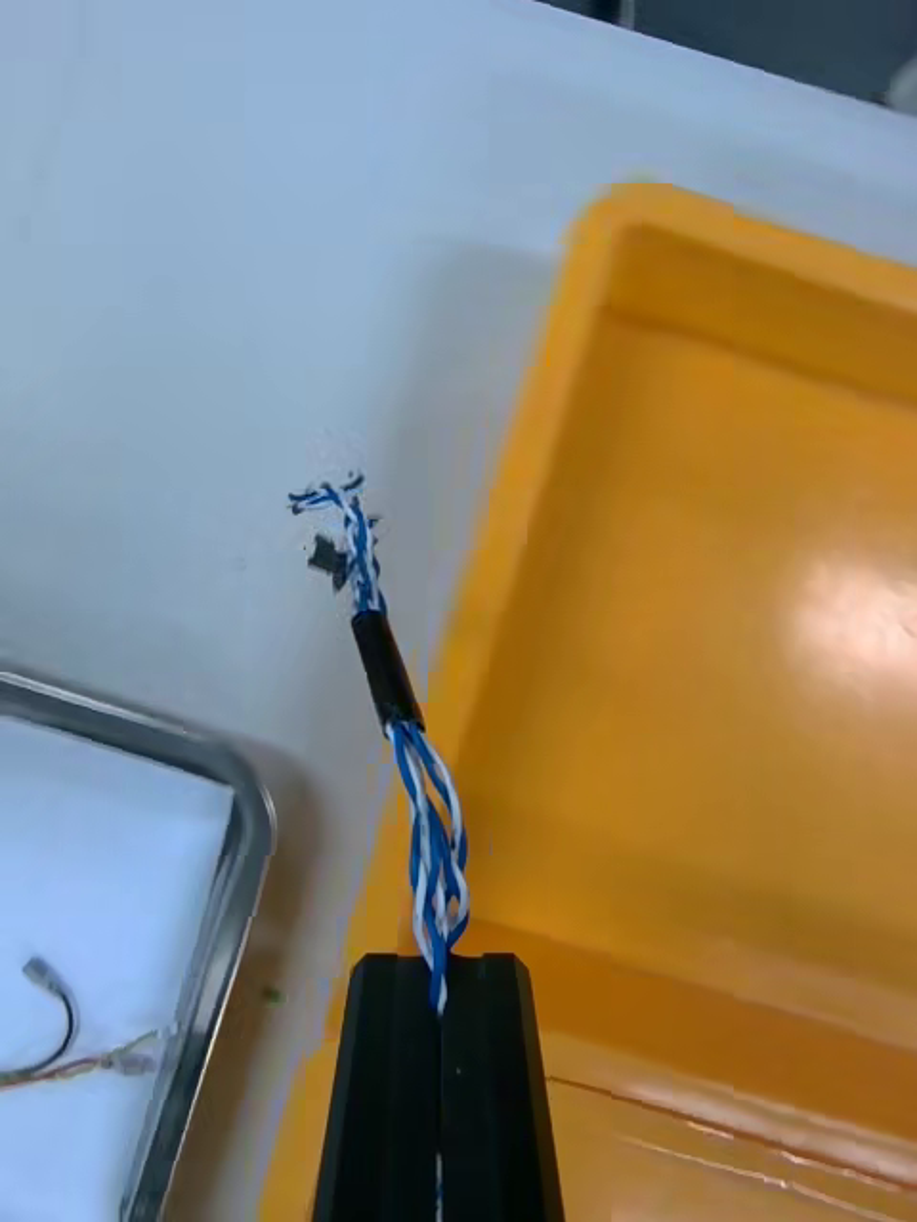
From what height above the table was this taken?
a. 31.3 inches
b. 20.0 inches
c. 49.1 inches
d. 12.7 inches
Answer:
d
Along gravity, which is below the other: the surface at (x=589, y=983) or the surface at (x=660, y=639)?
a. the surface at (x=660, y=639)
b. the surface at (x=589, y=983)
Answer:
a
